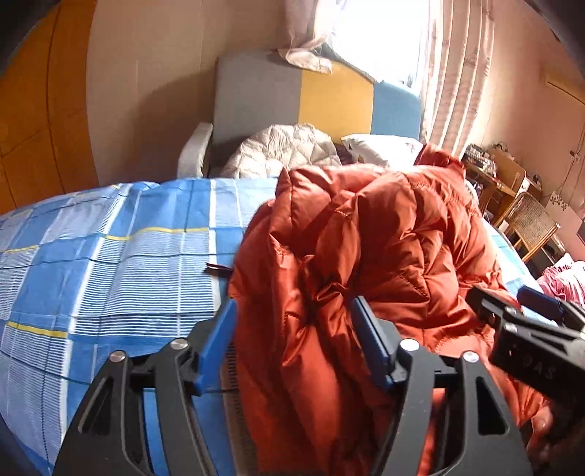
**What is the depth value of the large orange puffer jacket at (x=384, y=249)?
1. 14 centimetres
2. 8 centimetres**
1

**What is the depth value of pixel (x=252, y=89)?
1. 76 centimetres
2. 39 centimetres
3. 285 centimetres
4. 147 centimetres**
1

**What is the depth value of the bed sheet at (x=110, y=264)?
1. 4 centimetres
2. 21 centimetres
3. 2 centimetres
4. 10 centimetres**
2

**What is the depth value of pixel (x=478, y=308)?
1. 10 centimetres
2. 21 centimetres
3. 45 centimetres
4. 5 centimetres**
1

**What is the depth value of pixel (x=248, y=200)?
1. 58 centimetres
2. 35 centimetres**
2

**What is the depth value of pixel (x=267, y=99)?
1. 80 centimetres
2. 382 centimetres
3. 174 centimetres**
1

